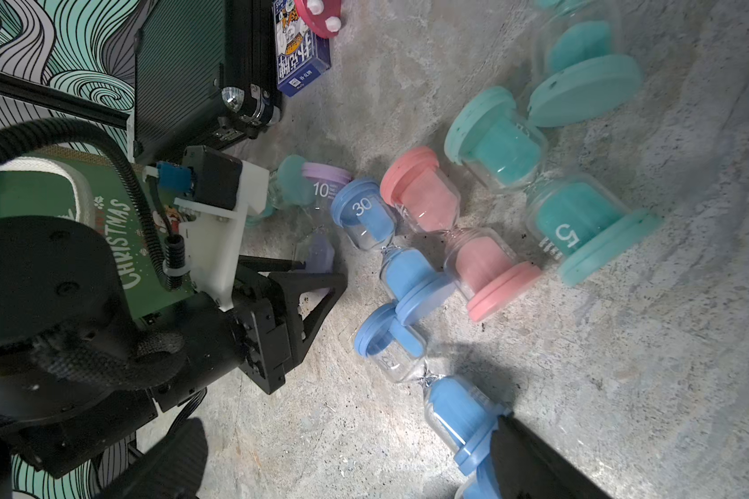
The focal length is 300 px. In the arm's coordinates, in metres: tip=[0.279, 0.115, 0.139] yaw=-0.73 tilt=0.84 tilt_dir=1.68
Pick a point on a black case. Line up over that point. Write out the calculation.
Black case: at (203, 41)
Going straight down, the gripper lands at: (475, 355)
Gap right in the picture ~ -0.257 m
Gap up in the picture ~ 0.288 m
Picture right, in the arm's axes = (cos(yaw), sin(yaw)) = (cos(-0.73), sin(-0.73)) = (0.745, -0.667)
Picture up, in the arm's axes = (-sin(yaw), cos(yaw)) = (0.667, 0.745)
Move = gap right * picture right + gap up * picture up = -0.257 * (0.745, -0.667) + 0.288 * (0.667, 0.745) = (0.001, 0.386) m
Goal = tip + move = (0.279, 0.115) + (0.001, 0.386) = (0.280, 0.501) m
Distance to move = sqrt(0.001**2 + 0.386**2) = 0.386 m
Already lined up (within 0.02 m)? 0.386 >= 0.02, so no
